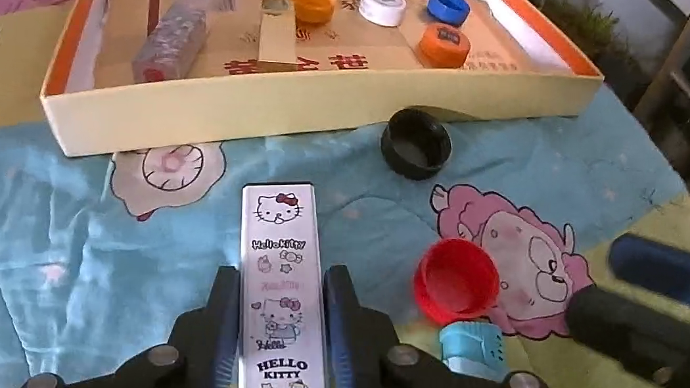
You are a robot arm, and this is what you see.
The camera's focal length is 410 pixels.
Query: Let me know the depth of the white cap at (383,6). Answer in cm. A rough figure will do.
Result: 23
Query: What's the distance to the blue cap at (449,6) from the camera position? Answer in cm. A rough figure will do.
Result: 26
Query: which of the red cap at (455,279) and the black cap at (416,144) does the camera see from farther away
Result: black cap
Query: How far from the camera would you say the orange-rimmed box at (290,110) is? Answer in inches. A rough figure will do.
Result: 6
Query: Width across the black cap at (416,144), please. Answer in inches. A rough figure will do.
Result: 1
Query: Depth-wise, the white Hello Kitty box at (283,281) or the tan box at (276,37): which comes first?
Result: white Hello Kitty box
